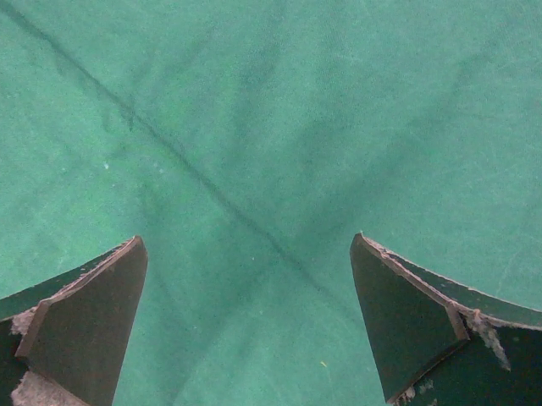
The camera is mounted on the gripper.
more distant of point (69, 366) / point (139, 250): Point (139, 250).
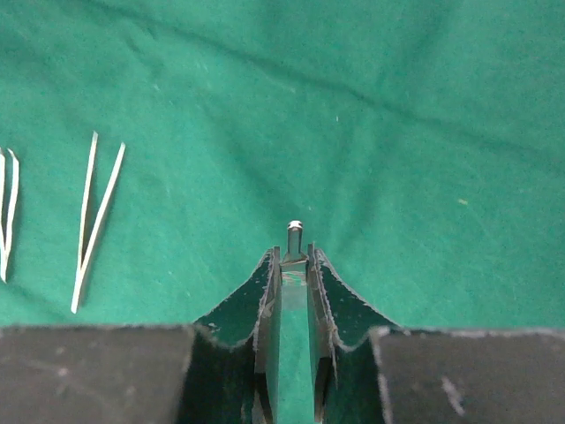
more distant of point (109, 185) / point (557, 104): Point (109, 185).
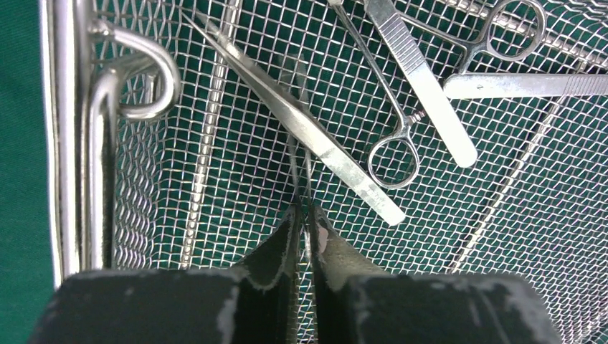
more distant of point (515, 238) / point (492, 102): Point (515, 238).
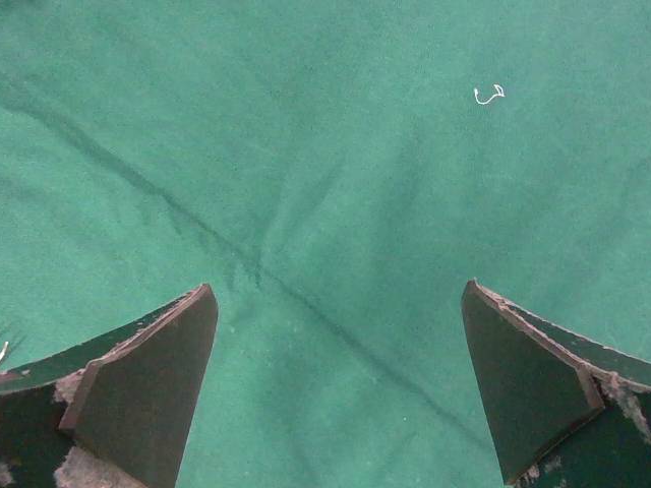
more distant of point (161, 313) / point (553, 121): Point (553, 121).
